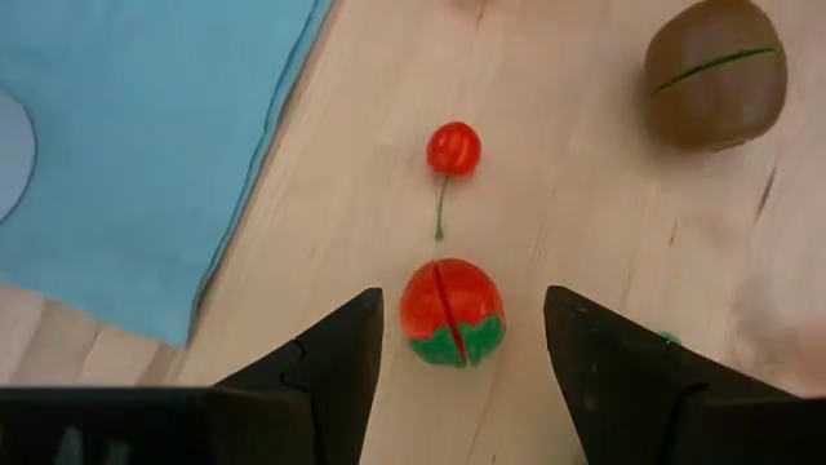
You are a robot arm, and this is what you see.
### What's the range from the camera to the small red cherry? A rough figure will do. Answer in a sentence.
The z-distance from the camera to the small red cherry is 0.19 metres.

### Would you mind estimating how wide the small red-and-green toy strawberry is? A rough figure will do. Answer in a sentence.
In reality, the small red-and-green toy strawberry is 0.04 metres wide.

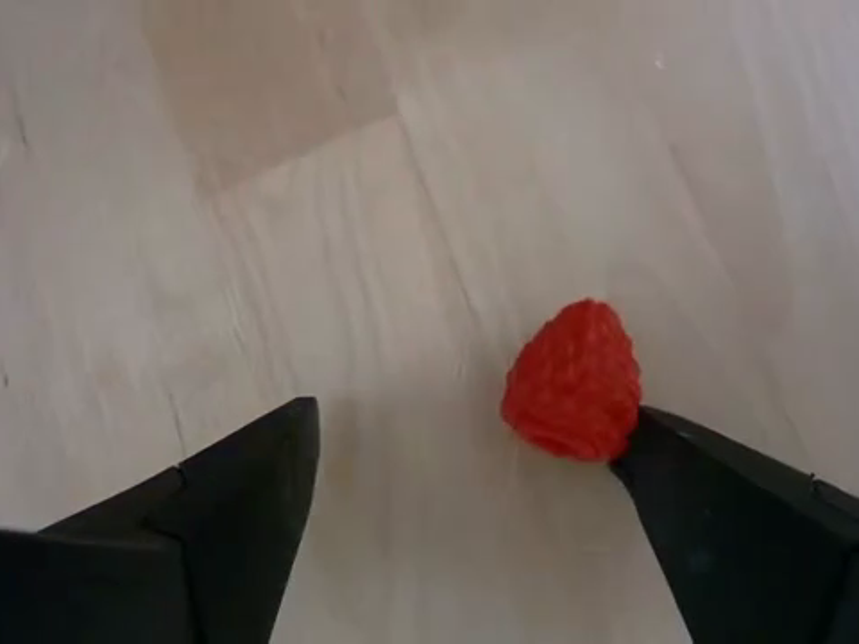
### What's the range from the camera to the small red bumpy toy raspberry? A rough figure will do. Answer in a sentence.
The z-distance from the camera to the small red bumpy toy raspberry is 0.09 metres.

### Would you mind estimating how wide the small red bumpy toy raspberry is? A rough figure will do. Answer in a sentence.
In reality, the small red bumpy toy raspberry is 0.02 metres wide.

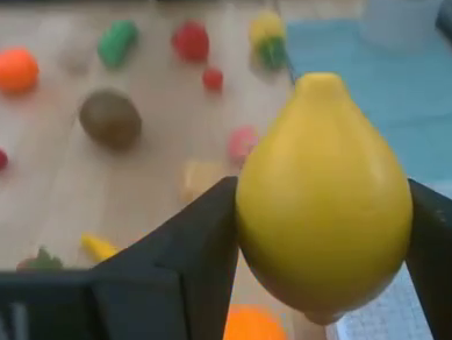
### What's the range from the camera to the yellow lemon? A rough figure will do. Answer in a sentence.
The z-distance from the camera to the yellow lemon is 0.08 metres.

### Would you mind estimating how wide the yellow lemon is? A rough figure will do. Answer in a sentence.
In reality, the yellow lemon is 0.04 metres wide.

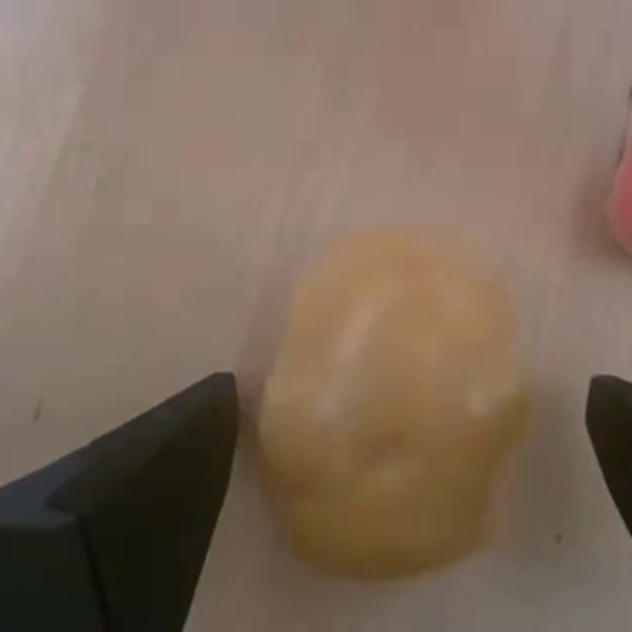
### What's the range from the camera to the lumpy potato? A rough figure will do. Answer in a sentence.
The z-distance from the camera to the lumpy potato is 0.10 metres.

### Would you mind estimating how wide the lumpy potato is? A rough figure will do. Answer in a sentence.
In reality, the lumpy potato is 0.05 metres wide.

